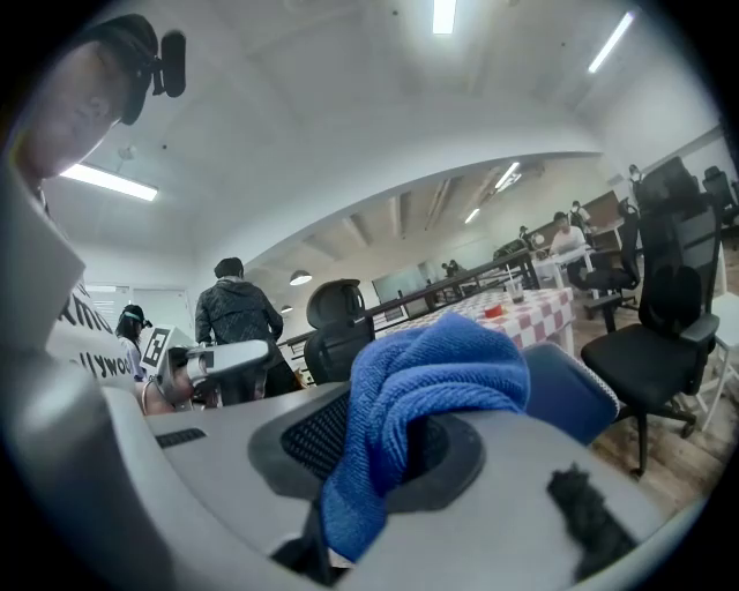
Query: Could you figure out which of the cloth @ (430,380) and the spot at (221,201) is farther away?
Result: spot at (221,201)
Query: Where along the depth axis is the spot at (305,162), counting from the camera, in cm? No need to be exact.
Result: 187
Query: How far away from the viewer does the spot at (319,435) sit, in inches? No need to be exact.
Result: 3
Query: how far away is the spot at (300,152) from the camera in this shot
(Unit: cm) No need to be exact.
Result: 186
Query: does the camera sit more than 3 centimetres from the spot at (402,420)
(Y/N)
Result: Y
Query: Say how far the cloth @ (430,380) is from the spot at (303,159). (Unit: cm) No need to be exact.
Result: 274
